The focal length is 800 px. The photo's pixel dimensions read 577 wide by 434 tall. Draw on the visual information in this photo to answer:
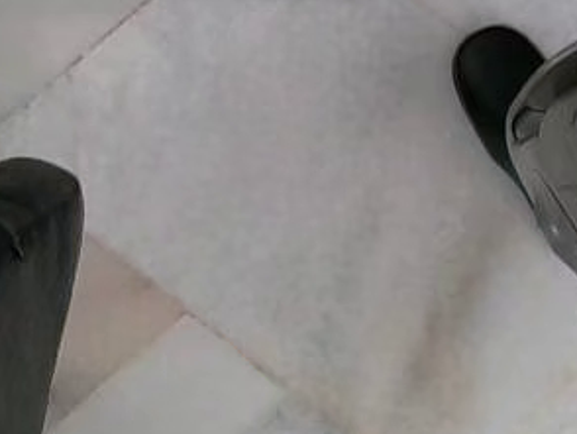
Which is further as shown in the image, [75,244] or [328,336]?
[328,336]

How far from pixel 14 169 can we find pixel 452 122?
0.540 m

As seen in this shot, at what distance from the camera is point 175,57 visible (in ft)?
2.042

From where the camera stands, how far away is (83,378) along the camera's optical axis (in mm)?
699

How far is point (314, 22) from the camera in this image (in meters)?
0.602

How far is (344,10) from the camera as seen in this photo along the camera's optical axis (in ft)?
1.959

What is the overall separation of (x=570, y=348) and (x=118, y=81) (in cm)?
41.3

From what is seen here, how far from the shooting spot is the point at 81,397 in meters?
0.703

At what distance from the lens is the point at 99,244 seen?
26.31 inches

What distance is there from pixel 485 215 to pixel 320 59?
17.5 cm

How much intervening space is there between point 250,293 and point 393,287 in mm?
116

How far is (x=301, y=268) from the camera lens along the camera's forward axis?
64.7 centimetres

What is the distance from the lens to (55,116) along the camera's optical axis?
64.8 cm

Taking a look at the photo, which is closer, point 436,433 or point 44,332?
point 44,332

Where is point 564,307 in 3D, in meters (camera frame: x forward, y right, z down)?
(0.624, 0.213, 0.069)

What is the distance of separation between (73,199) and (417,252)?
0.551 metres

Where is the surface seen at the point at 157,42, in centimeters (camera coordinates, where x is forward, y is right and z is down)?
(62.1, -10.4, -13.9)

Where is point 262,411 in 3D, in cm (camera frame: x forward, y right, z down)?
(68.0, -2.2, 16.1)

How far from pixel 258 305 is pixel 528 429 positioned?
0.236 m

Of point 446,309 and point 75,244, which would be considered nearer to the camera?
point 75,244

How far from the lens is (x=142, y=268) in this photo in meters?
0.667
